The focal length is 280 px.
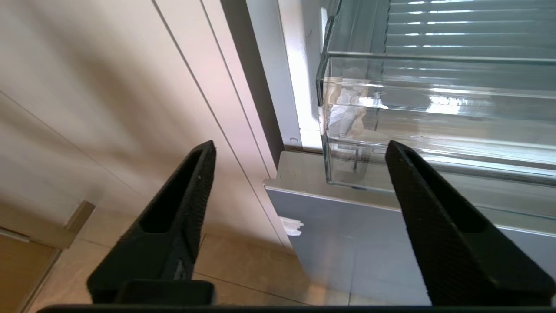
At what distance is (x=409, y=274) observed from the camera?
0.52m

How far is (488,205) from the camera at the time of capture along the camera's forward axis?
0.994ft

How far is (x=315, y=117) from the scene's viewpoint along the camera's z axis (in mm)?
332

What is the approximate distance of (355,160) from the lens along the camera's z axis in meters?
0.36

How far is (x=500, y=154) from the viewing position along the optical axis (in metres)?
0.30
